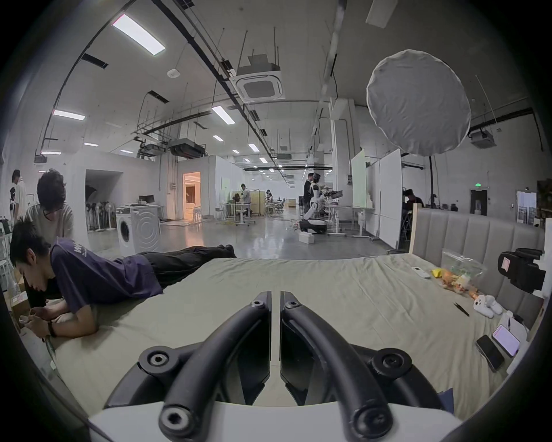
* **distant one of the spot at (212, 273), the spot at (252, 261):** the spot at (252, 261)
* **depth of the spot at (390, 168):** 2.469 m
* **the spot at (240, 173) depth (from camera):** 7.646 m
